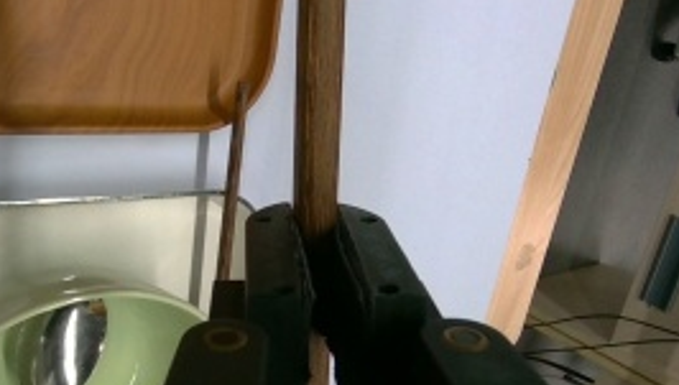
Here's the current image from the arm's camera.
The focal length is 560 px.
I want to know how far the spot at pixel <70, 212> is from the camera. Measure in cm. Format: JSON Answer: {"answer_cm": 20.6}
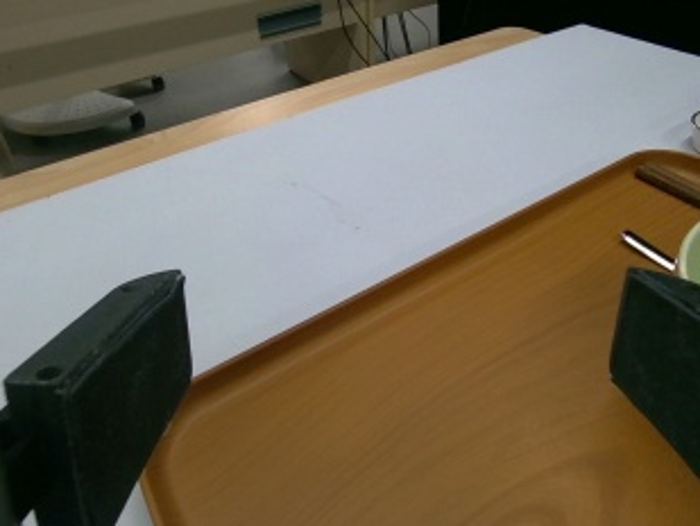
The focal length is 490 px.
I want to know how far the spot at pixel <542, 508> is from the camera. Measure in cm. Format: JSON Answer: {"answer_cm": 17.7}
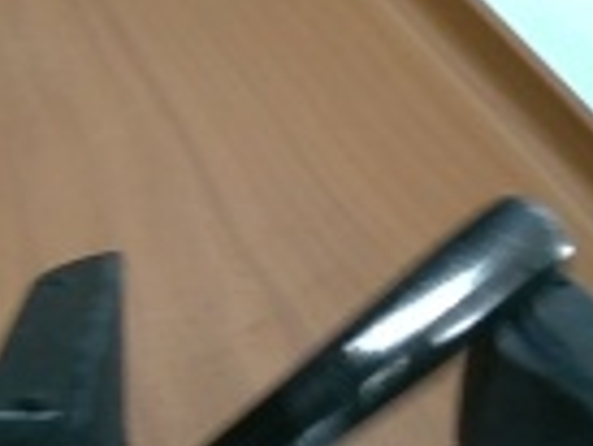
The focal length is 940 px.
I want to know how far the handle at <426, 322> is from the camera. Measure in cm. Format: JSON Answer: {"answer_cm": 9.4}
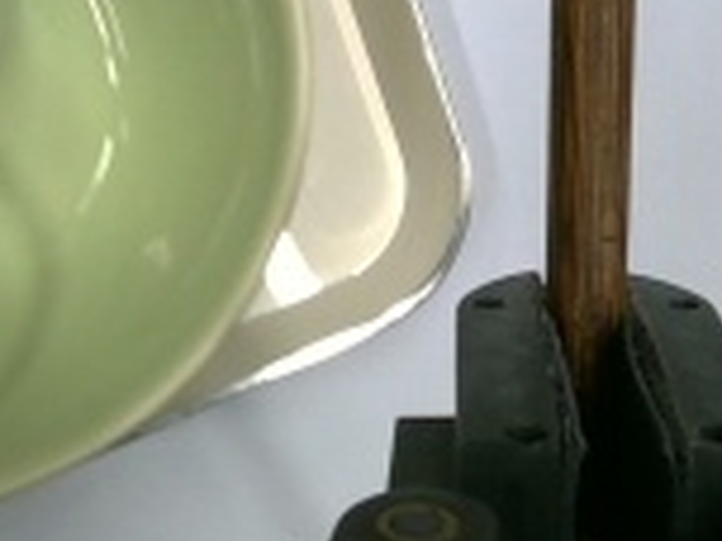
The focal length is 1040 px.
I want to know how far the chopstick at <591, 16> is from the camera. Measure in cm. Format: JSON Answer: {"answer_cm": 8.5}
